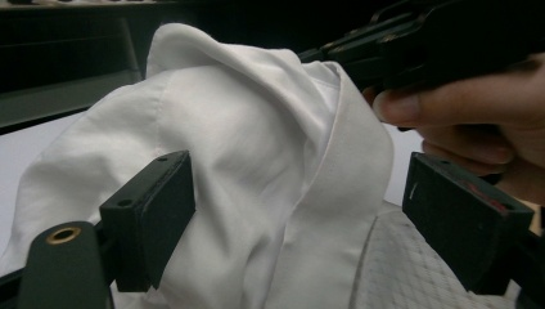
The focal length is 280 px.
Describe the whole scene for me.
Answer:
White fabric is bunched up in the middle of the view, with a folded band running down it and a textured patch at lower right. Black gripper jaws sit on either side in the foreground. A bare hand and a dark device are at upper right, against a dark background.
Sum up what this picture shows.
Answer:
A close-up of crumpled white fabric between black gripper jaws, with a person's hand and some dark equipment behind it.
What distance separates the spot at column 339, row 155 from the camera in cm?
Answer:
about 12.2 centimetres
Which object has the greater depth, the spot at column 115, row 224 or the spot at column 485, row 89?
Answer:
the spot at column 485, row 89
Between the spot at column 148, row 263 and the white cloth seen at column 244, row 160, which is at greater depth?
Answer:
the white cloth seen at column 244, row 160
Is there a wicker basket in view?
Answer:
No, none visible.
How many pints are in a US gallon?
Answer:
There are 8 US pints in a US gallon.
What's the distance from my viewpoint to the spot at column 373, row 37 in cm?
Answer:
about 12.3 centimetres
